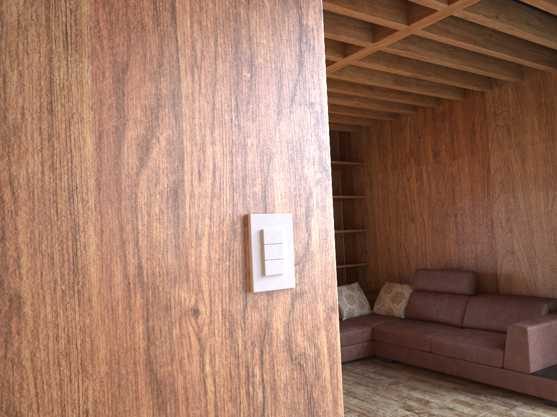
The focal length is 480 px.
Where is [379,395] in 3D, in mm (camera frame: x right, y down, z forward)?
(645, 1272, 3324)

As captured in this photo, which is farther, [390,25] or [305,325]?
[390,25]

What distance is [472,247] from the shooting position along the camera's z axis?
14.2 ft

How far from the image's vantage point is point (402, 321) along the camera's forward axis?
14.2 ft

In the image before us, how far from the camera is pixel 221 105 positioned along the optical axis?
76cm

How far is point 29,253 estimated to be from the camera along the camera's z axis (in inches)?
23.5

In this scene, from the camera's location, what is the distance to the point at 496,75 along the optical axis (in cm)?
373

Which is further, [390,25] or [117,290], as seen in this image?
[390,25]

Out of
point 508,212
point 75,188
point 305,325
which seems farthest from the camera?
point 508,212

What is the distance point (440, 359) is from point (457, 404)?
22.8 inches

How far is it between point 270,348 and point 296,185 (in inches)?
10.8

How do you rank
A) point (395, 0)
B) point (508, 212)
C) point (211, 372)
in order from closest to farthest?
point (211, 372)
point (395, 0)
point (508, 212)

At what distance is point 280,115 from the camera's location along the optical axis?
2.70ft

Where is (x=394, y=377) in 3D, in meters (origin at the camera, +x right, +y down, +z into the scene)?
(0.84, 1.28, 3.73)

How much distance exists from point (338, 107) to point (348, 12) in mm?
2103

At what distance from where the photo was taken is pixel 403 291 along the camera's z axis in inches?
181

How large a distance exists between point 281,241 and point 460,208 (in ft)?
13.0

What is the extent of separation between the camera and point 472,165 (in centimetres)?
430

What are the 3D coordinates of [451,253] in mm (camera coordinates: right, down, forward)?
(1544, 398, 4503)

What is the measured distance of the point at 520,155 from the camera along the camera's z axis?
3.93 metres

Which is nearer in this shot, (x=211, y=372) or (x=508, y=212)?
(x=211, y=372)

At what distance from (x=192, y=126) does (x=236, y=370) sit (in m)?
0.38

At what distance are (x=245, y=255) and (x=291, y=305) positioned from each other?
0.12 m
